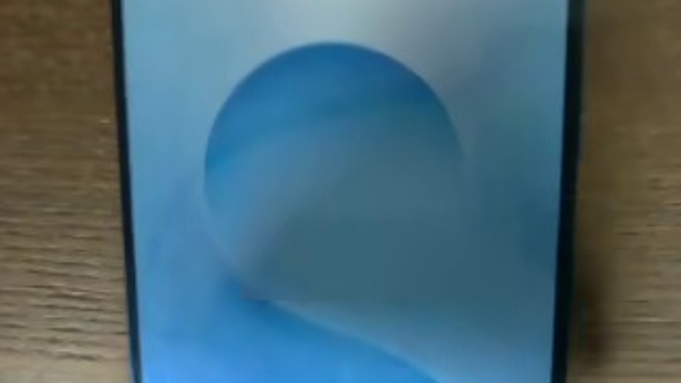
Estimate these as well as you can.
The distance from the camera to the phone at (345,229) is 11 cm.
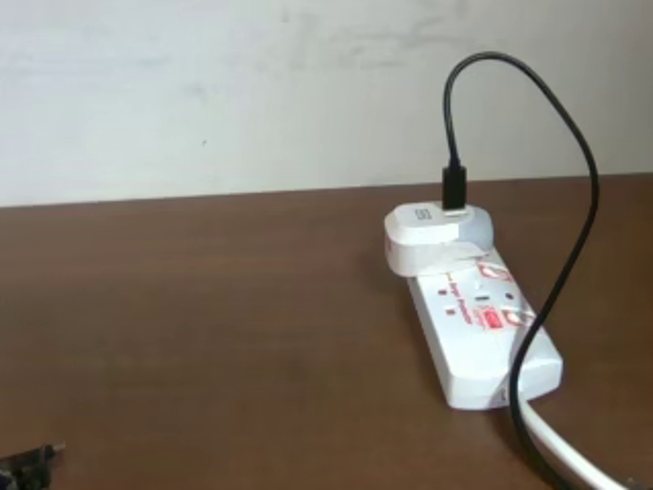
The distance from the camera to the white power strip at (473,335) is 37 cm.
